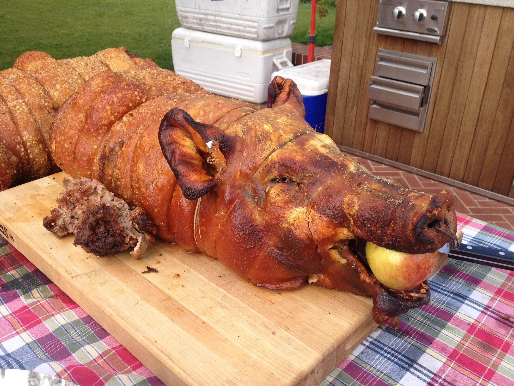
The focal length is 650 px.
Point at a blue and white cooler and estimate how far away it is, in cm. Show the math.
Pixel: (311, 88)
Endpoints: (305, 64), (322, 132)
Apparent size = sqrt((322 - 305)**2 + (132 - 64)**2) = 70 px
Physical size ~ 36.6 cm
Distance = focal length * physical size / apparent size = 650 * 36.6 / 70 = 339.9 cm
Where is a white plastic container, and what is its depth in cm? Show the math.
Pixel: (228, 62)
Endpoints: (172, 53), (291, 66)
Apparent size = sqrt((291 - 172)**2 + (66 - 53)**2) = 120 px
Physical size ~ 71.1 cm
Distance = focal length * physical size / apparent size = 650 * 71.1 / 120 = 385.1 cm
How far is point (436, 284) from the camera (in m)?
1.60
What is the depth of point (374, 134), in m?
3.23
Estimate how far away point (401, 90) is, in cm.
291.2
